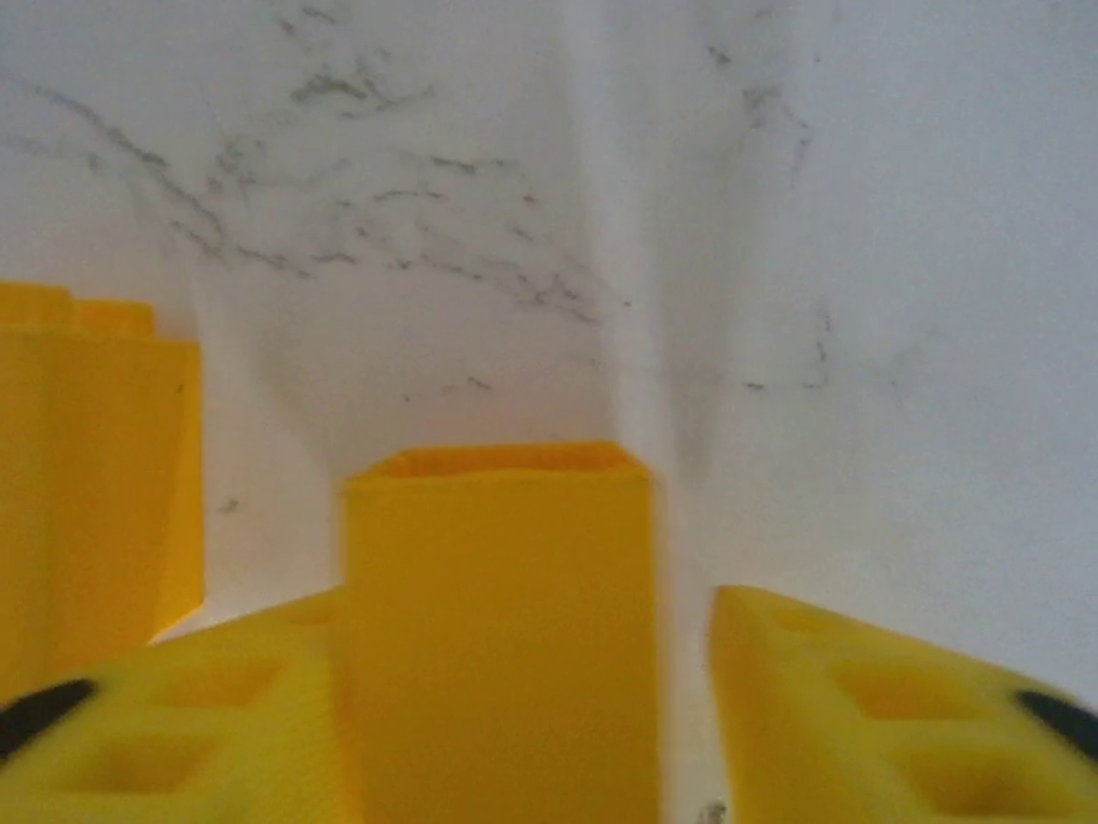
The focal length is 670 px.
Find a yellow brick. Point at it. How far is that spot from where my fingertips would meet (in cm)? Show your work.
Where the fingertips would meet: at (553, 618), depth ~ 9.5 cm
Yellow brick: at (501, 642), depth ~ 6.5 cm
Ahead = object depth - fingertip depth = 6.5 - 9.5 = -3.0 cm
Right of the fingertips ~ -0.5 cm
Down from the fingertips ~ -0.7 cm
Total distance = sqrt(ahead**2 + right**2 + down**2) = sqrt((-3.0)**2 + (-0.5)**2 + (-0.7)**2) = 3.1 cm
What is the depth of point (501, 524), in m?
0.064
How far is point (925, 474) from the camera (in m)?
0.098
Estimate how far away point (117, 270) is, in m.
0.095
